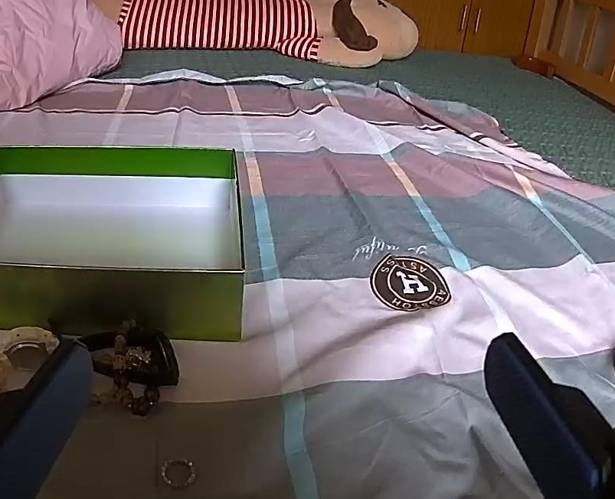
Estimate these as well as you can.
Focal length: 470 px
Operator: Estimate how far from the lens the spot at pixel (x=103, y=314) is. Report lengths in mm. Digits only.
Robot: 328
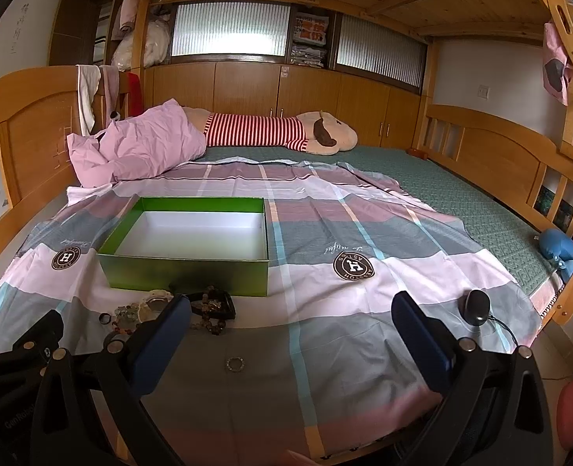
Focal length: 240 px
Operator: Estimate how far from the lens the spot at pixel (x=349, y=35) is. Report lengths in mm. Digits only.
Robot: 1155
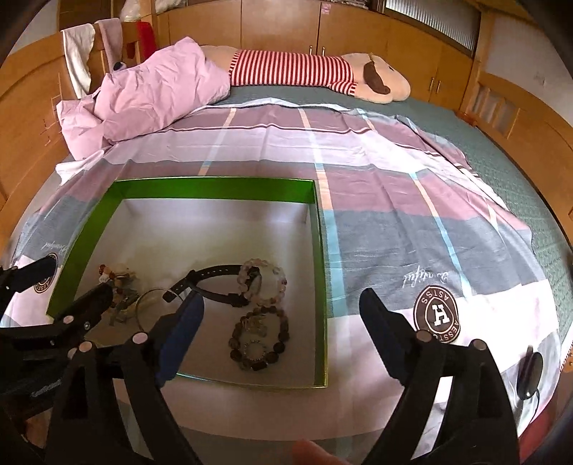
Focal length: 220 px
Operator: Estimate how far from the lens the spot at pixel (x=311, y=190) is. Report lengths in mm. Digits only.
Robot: 248
